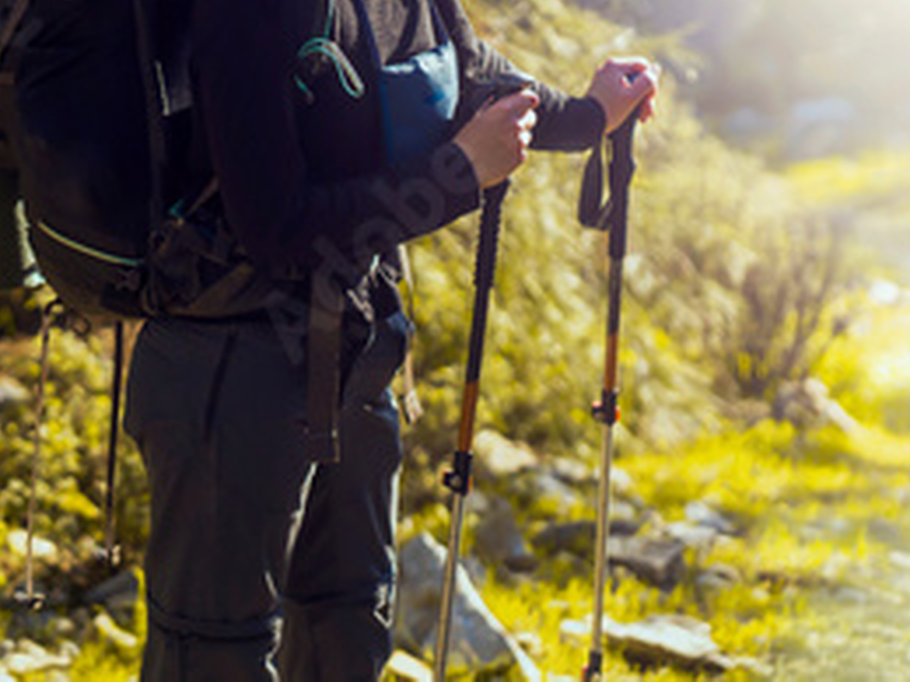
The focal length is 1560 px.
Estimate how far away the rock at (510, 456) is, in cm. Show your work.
Edges: (474, 439), (538, 465)
Physical span ≈ 29.3 cm
Span in pixels = sqrt((538 - 474)^2 + (465 - 439)^2) = 69 px
Distance from the camera = focal length * physical span / span in pixels = 1560 * 29.3 / 69 = 662.4 cm
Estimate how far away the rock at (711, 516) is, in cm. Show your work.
Edges: (684, 507), (739, 530)
Physical span ≈ 24.1 cm
Span in pixels = sqrt((739 - 684)^2 + (530 - 507)^2) = 60 px
Distance from the camera = focal length * physical span / span in pixels = 1560 * 24.1 / 60 = 626.6 cm
